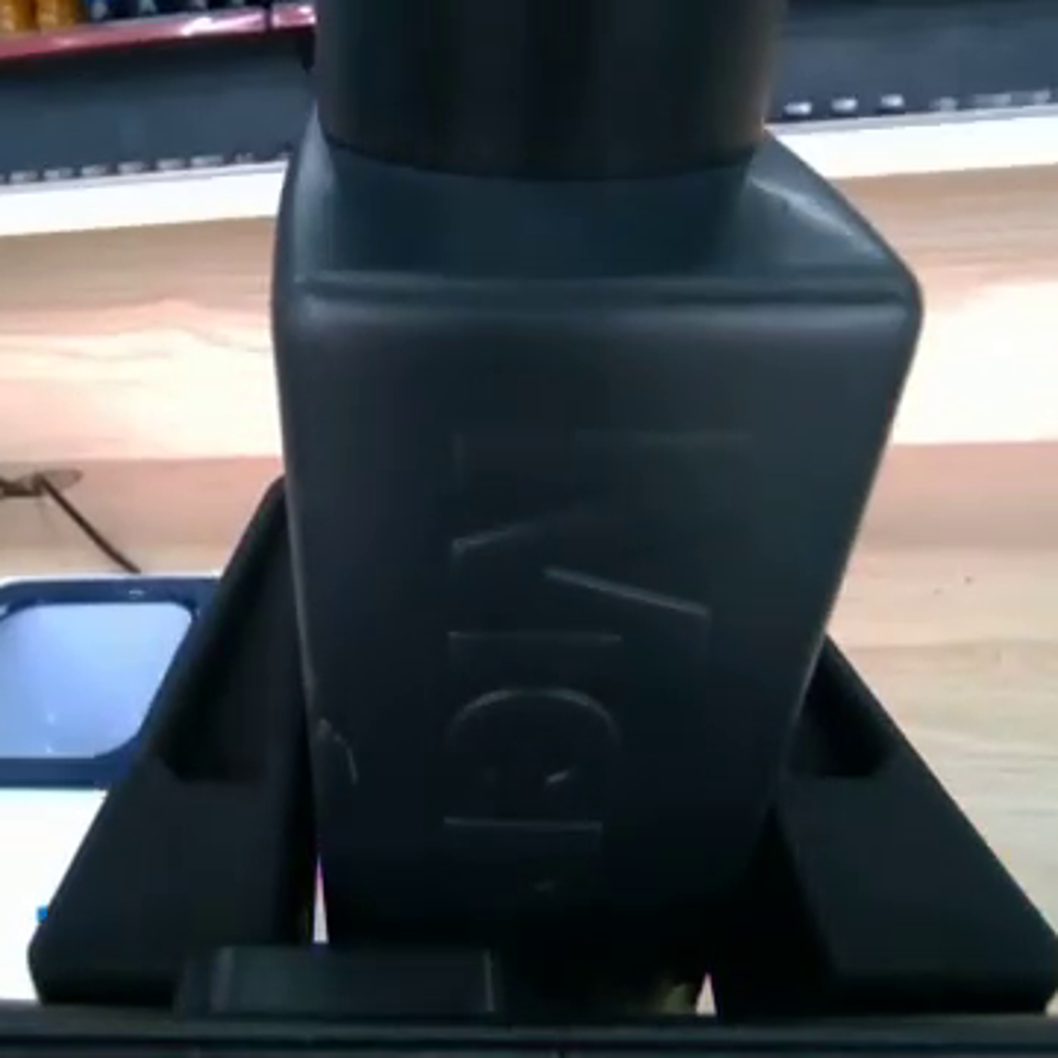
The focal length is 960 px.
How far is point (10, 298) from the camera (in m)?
0.586
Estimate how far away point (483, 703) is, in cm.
6.7
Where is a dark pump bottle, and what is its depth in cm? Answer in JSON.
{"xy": [595, 307], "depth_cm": 5.3}
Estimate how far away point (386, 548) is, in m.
0.061
